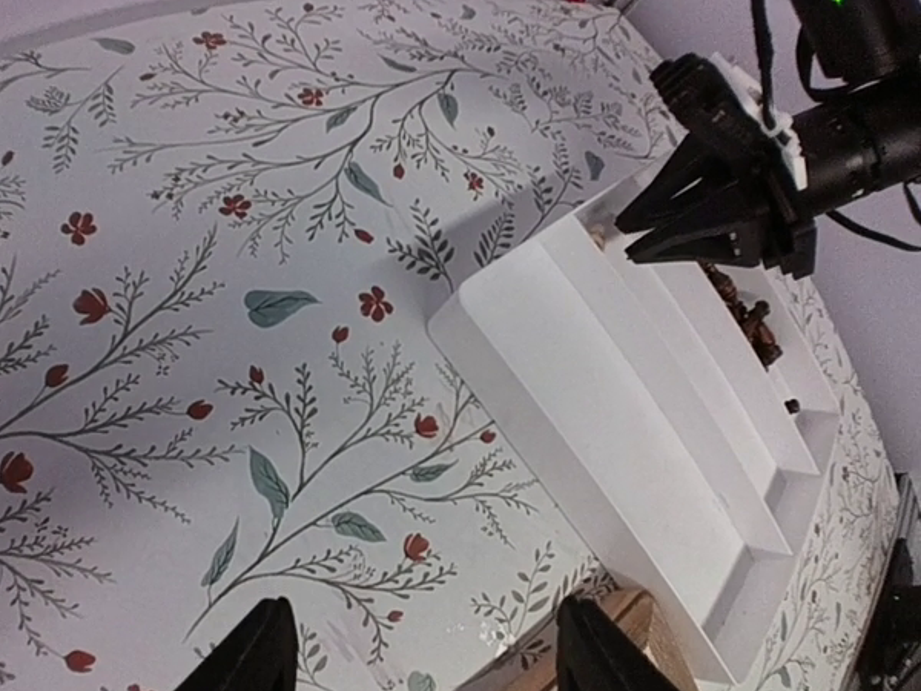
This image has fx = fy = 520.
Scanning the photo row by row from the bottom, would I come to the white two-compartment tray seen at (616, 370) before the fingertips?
no

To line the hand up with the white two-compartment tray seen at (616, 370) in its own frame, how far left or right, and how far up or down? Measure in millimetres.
right: 108 mm; down: 42 mm

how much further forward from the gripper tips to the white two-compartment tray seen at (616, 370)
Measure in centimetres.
19.4 cm

